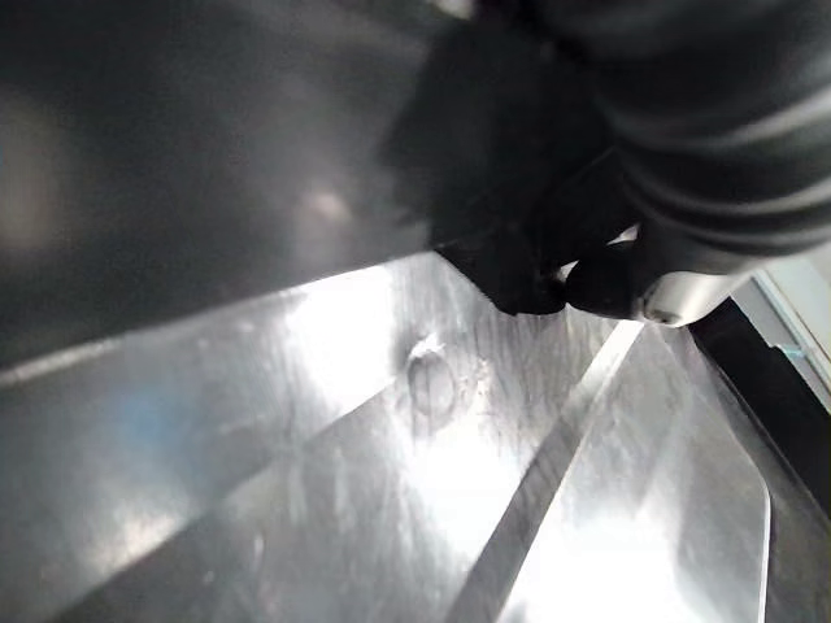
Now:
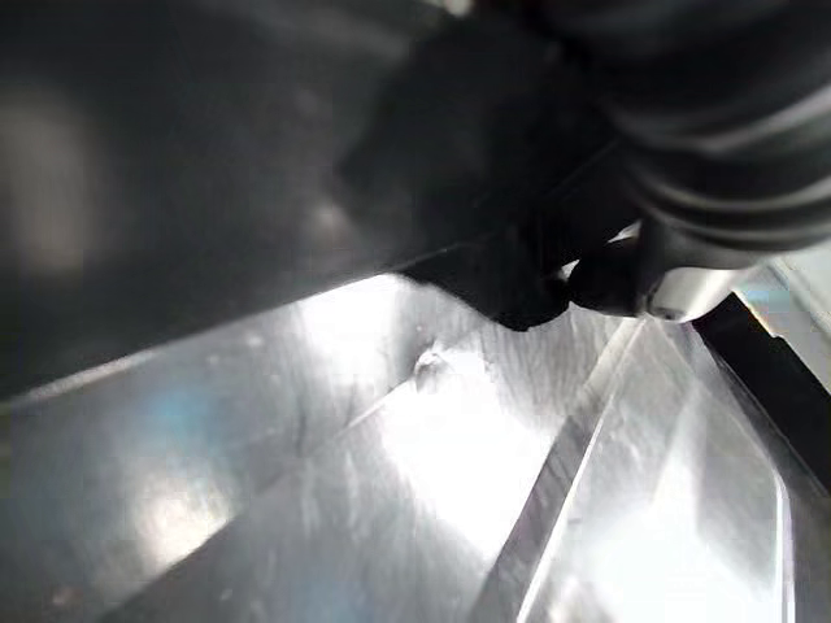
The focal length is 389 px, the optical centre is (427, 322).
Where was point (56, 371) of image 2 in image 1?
on the gripper
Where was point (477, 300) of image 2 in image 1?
on the gripper
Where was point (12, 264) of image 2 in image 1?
out of view
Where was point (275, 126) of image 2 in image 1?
on the gripper
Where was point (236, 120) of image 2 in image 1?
on the gripper
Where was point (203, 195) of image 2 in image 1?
on the gripper
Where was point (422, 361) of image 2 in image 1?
on the gripper
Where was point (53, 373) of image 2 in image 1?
on the gripper
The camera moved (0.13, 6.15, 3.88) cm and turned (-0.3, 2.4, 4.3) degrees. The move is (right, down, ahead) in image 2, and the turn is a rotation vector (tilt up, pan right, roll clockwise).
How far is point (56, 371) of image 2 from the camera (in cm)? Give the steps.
In image 1: it moves with the camera, so can't triangulate
Depth ≈ 4.1 cm
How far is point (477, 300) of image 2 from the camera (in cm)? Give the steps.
In image 1: it moves with the camera, so can't triangulate
Depth ≈ 8.9 cm
